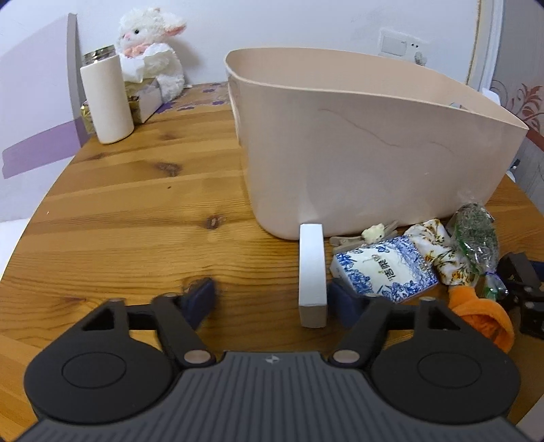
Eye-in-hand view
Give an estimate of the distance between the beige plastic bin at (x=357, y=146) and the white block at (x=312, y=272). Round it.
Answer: Roughly 7 cm.
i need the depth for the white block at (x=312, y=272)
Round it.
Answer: Roughly 14 cm.
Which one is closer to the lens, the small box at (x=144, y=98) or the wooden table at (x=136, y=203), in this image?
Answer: The wooden table.
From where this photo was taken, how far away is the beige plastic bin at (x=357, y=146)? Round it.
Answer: Roughly 13 cm.
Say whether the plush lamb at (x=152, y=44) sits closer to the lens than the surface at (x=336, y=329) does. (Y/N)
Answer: N.
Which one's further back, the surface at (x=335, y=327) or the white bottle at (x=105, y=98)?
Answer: The white bottle at (x=105, y=98).
